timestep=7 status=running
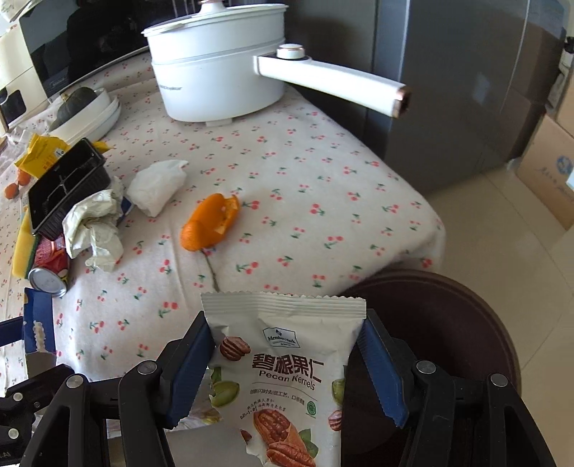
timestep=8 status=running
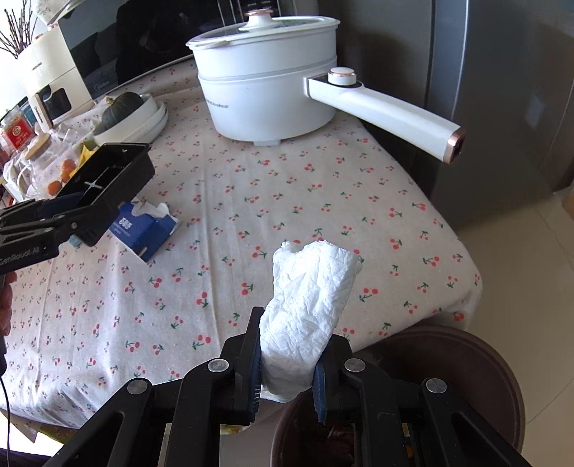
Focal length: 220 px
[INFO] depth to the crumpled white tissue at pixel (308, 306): 0.088 m.
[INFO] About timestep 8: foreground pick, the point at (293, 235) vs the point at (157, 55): The point at (293, 235).
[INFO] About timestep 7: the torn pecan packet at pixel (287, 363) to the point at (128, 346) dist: 0.141 m.
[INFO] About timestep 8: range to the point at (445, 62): 0.221 m.
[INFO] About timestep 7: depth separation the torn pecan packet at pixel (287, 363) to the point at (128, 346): 0.051 m.
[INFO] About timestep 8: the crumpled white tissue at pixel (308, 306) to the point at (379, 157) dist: 0.267 m.
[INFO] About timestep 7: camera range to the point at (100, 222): 0.204 m.
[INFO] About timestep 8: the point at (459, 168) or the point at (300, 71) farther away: The point at (459, 168).
